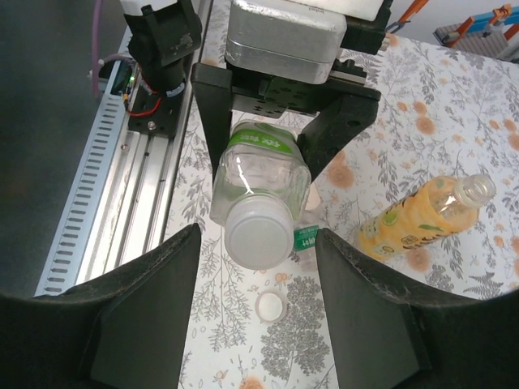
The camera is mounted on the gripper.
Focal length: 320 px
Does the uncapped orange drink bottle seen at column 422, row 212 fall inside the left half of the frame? no
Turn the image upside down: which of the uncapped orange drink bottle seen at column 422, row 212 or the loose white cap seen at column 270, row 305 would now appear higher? the loose white cap
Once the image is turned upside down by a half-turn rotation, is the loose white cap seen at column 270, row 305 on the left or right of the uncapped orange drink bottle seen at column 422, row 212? right
